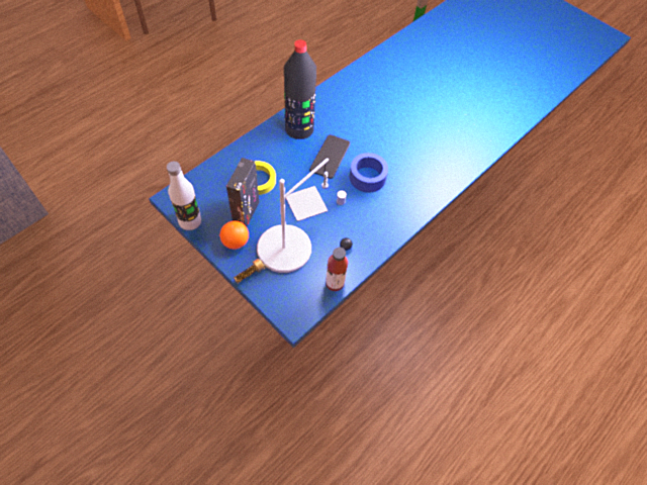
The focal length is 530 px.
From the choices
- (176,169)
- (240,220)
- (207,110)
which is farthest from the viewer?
(207,110)

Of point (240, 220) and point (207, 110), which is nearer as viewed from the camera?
point (240, 220)

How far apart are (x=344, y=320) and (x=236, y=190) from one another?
0.97m

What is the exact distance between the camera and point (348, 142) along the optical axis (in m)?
1.59

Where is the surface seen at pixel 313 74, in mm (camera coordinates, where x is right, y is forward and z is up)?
(-25, 1408, 445)

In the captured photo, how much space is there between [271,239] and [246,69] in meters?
1.69

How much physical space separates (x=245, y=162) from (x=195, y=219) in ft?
0.70

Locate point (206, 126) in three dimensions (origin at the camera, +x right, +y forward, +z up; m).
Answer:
(-0.567, 2.584, 0.562)

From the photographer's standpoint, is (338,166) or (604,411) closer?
(338,166)

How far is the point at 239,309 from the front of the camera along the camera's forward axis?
6.906ft

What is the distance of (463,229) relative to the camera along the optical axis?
92.38 inches

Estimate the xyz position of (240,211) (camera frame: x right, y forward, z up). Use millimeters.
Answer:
(-213, 1356, 79)

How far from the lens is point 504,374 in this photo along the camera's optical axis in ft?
6.63

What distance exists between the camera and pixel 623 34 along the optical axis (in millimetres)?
1919

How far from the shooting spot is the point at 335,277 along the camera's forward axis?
1279 mm

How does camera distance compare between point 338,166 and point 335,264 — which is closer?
point 335,264

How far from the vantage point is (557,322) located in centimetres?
213.9

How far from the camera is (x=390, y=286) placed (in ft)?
7.18

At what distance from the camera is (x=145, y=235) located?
2.26 meters

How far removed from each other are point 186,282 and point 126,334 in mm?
301

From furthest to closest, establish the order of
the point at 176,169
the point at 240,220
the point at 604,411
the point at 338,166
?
the point at 604,411 → the point at 338,166 → the point at 240,220 → the point at 176,169

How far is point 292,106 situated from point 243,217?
35.5 centimetres

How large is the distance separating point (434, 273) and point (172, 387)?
112.8 cm
